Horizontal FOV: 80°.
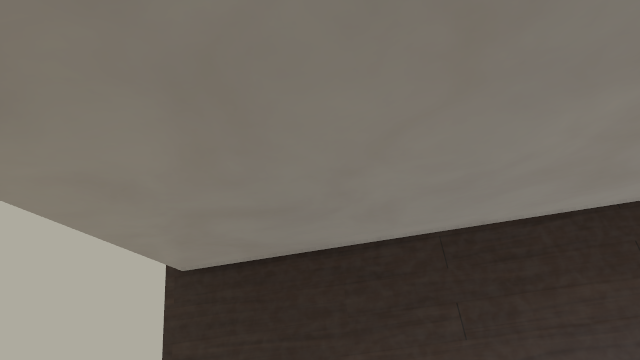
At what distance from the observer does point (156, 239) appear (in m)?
1.296

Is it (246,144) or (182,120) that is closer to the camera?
(182,120)

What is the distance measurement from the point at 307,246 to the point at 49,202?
947mm

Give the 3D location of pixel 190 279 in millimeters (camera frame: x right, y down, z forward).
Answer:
(-585, 450, 1730)

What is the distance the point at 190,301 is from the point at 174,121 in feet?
4.005

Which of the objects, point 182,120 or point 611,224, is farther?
point 611,224

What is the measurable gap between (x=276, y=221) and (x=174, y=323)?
2.575 feet

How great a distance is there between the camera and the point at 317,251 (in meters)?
1.705

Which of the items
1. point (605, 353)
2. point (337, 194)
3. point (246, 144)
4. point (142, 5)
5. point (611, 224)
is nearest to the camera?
point (142, 5)

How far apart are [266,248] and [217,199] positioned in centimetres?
57.5

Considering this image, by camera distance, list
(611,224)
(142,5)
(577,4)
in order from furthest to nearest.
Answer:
1. (611,224)
2. (577,4)
3. (142,5)

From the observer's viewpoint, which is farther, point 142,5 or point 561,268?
point 561,268

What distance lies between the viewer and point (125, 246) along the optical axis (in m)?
1.324

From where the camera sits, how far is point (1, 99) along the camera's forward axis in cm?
59.2

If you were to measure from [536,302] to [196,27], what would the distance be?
5.199 ft

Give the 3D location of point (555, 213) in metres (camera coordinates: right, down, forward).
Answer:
(1.006, 0.143, 1.636)

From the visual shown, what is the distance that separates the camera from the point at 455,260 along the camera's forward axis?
1614mm

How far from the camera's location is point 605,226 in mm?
1590

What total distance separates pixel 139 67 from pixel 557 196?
56.81 inches

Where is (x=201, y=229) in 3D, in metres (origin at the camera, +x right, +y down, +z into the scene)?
(-0.390, 0.163, 1.260)

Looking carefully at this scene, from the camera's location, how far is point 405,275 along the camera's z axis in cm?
161.6

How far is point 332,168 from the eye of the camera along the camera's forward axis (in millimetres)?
961

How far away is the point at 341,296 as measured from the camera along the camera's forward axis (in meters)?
1.616
